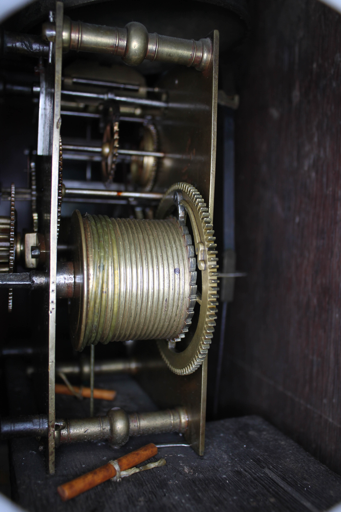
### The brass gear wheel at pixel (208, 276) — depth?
Its depth is about 242 mm.

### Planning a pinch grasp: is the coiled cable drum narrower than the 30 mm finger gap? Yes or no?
no

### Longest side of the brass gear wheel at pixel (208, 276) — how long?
My estimate is 74 mm.

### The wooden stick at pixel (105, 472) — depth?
229 mm from the camera.

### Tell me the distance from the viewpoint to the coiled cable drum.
Depth: 245 mm.

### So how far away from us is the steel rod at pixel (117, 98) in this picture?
Approximately 299 mm.

